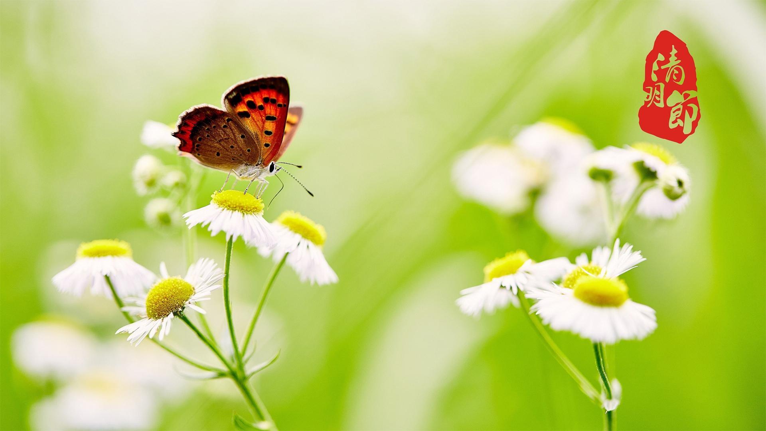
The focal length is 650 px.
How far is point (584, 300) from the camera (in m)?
0.09
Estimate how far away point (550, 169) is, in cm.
16.8
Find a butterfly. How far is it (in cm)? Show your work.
Pixel: (241, 129)
Edges: (178, 153), (301, 107)
Span in pixels = √((301 − 178)² + (153 − 107)²) = 131 px
True span ≈ 2.4 cm
Distance = focal length × true span ÷ span in pixels = 650 × 2.4 ÷ 131 = 11.9 cm
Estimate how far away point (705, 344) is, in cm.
16.8
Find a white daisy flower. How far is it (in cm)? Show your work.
Pixel: (597, 299)
Edges: (532, 307), (651, 308)
Span in pixels = √((651 − 532)² + (308 − 307)²) = 119 px
True span ≈ 1.7 cm
Distance = focal length × true span ÷ span in pixels = 650 × 1.7 ÷ 119 = 9.3 cm
